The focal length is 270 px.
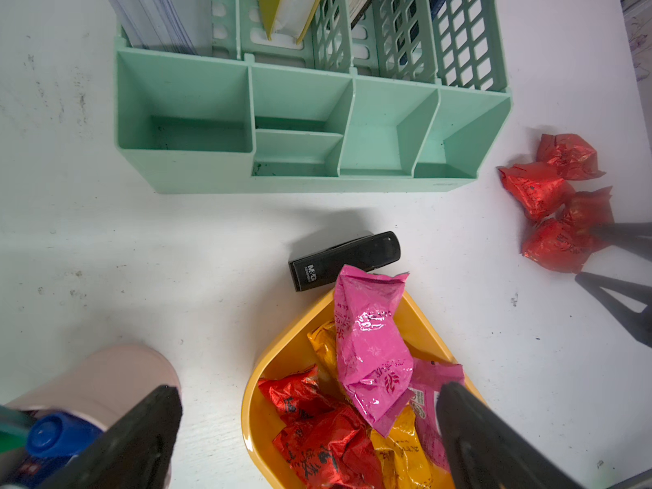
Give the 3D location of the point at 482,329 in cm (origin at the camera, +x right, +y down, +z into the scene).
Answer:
(18.7, 9.6, 34.2)

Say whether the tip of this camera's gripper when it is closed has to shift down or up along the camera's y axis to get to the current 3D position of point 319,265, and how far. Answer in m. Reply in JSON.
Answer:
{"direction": "up", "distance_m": 0.032}

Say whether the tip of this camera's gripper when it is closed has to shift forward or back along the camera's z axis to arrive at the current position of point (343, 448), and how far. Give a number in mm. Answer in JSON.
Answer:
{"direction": "forward", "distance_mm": 92}

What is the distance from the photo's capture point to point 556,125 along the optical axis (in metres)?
0.424

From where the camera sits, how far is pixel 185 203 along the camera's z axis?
0.249 metres

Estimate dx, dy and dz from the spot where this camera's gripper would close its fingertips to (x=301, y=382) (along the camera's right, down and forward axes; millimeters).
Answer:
(-15, 54, 124)

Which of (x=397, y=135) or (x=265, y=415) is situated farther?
(x=397, y=135)

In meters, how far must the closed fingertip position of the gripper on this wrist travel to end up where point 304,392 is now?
0.139

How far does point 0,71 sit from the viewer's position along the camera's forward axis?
8.37 inches

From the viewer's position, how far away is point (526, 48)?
1.387 ft

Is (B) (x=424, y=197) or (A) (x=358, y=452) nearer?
(A) (x=358, y=452)

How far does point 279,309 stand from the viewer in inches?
10.52

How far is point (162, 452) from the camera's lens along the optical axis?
83 millimetres

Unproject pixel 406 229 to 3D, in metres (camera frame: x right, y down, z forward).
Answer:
(0.093, -0.016, 0.323)

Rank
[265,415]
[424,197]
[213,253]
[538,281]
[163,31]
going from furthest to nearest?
[538,281]
[424,197]
[213,253]
[265,415]
[163,31]

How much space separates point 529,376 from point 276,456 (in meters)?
0.326

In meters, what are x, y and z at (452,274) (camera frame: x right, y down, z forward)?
(0.151, 0.033, 0.337)

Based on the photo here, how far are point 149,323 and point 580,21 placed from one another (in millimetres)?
746

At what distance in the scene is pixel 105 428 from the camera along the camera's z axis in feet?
0.405

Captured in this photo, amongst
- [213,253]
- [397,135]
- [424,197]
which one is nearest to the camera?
[213,253]

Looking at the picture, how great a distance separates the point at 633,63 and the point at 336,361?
71.5 centimetres

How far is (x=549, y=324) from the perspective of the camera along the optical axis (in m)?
0.378

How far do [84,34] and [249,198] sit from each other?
0.662 feet

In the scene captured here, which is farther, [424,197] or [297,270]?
[424,197]

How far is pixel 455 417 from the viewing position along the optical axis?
8.9 cm

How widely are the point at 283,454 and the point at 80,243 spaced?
232 mm

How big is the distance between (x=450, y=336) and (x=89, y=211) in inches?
15.12
